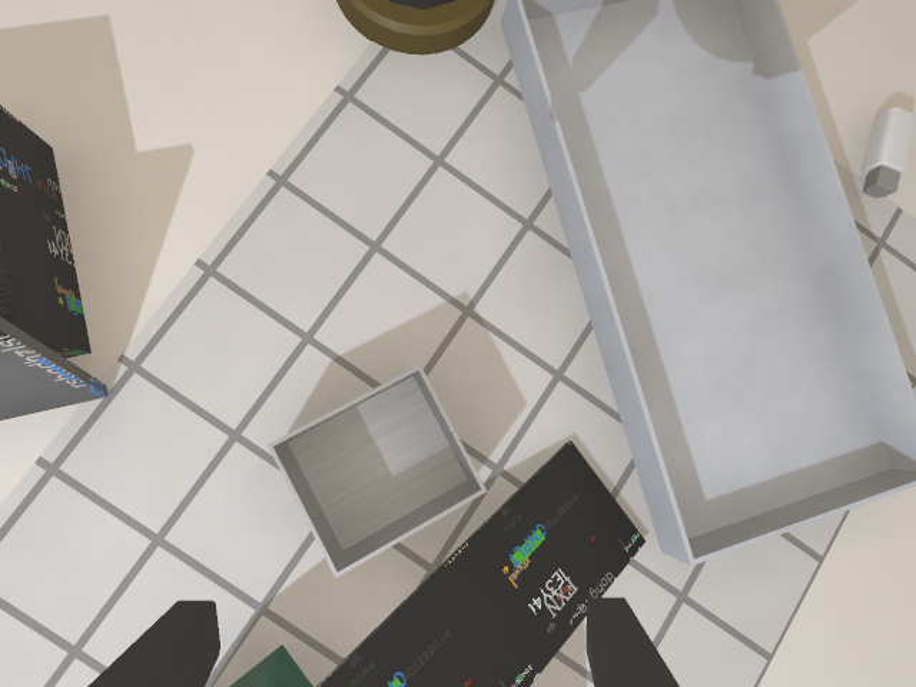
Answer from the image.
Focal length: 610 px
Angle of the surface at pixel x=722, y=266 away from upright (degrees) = 90°
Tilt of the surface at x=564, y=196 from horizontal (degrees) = 90°
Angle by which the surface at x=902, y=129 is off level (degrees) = 1°
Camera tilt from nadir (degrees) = 10°
